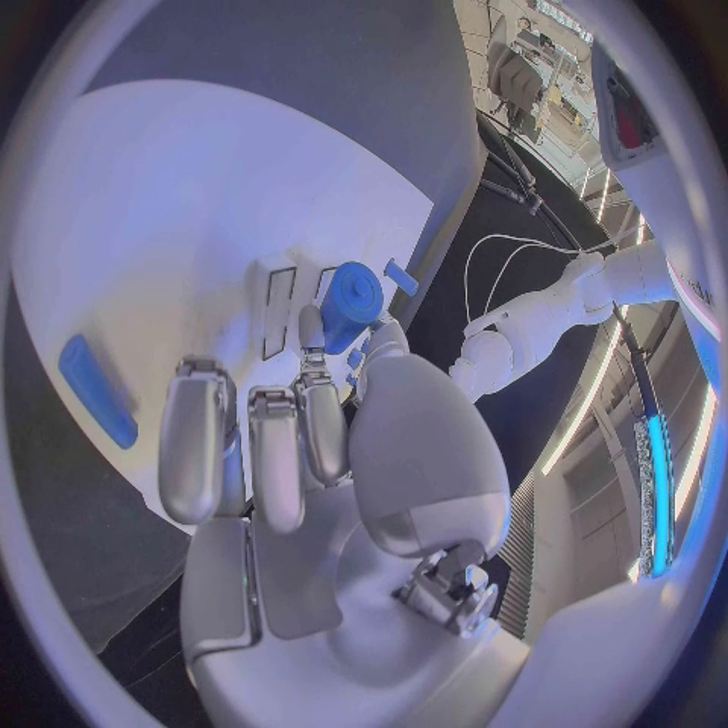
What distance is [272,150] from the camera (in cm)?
6.7

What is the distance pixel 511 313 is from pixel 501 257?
1.236 ft

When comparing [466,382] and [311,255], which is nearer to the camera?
[311,255]

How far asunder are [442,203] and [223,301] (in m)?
0.355

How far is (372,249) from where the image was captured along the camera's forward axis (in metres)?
0.186

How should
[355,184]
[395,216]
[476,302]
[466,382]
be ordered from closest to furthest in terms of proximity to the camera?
1. [355,184]
2. [395,216]
3. [466,382]
4. [476,302]

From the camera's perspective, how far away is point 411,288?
0.707 feet

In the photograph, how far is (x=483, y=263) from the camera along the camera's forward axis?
56.9 cm

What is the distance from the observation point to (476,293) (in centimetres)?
60.9

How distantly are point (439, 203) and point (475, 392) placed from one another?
252mm

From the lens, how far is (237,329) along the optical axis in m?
0.106

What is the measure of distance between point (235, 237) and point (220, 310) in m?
0.031

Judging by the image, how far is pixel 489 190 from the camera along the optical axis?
49.1 cm

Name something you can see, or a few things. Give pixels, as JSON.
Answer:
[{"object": "loose blue bar", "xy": [96, 389]}, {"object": "cylinder", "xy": [351, 301]}]

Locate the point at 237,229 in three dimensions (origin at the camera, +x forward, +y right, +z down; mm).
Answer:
(76, -53, -48)

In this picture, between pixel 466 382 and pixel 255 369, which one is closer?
pixel 255 369

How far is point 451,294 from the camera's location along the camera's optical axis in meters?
0.662

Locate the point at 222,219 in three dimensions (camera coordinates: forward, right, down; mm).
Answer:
(67, -56, -49)
